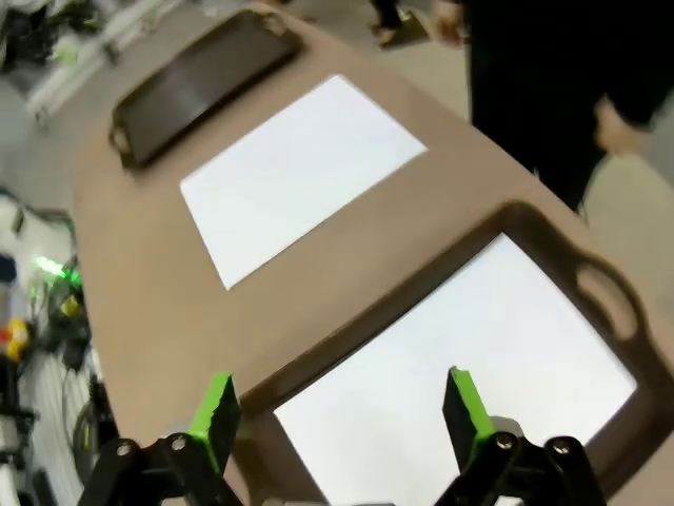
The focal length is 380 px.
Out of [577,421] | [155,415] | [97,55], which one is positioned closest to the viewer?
[577,421]

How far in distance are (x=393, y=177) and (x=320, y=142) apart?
4.74 inches

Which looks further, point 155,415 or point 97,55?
point 97,55

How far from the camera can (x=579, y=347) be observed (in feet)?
1.015

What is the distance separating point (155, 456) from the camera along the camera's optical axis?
0.086 meters

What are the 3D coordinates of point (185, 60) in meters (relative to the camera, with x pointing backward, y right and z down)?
(-0.707, -0.342, -0.449)

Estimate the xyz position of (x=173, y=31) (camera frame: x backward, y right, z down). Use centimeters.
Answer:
(-306.3, -168.7, -234.7)

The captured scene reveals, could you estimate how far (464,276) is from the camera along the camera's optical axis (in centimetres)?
36.9

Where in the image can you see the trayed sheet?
(475,370)

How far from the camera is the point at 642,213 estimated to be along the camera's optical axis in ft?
3.695

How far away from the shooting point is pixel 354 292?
0.398 metres

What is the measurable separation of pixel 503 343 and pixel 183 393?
1.160 feet

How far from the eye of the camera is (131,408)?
0.413 metres

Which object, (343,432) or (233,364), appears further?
(233,364)

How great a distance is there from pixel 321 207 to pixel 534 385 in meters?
0.306

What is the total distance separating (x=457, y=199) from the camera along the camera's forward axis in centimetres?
40.7

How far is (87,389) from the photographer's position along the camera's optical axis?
2.017 ft

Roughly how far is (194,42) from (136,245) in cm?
49.8
